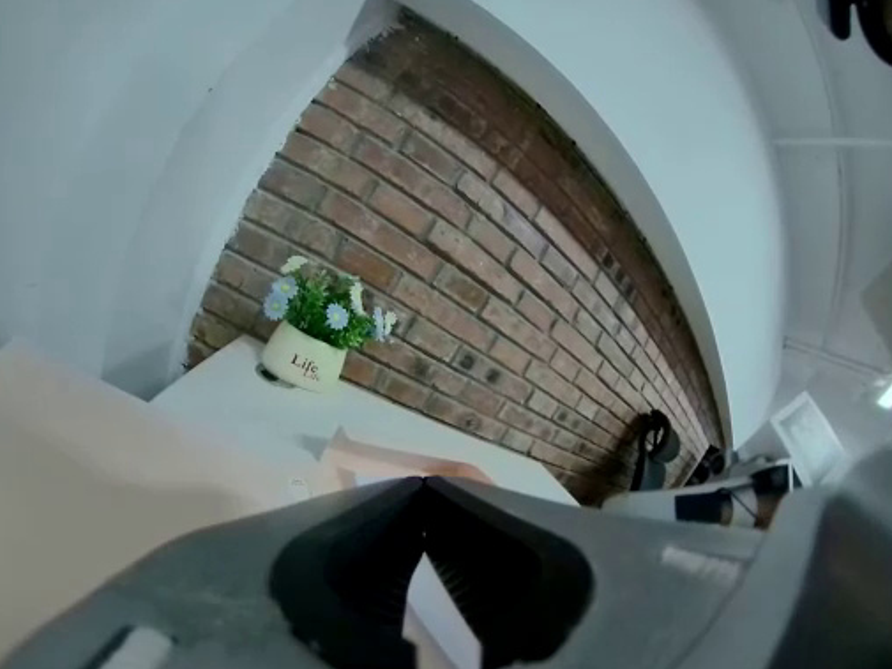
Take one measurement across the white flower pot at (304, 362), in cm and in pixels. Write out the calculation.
Actual span ~ 11.5 cm
Edge pixels: (267, 343), (337, 376)
Span in the image = sqrt((337 - 267)**2 + (376 - 343)**2) = 77 px
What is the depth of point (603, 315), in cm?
61.9
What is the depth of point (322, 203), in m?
0.405
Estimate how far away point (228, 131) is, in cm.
24.8
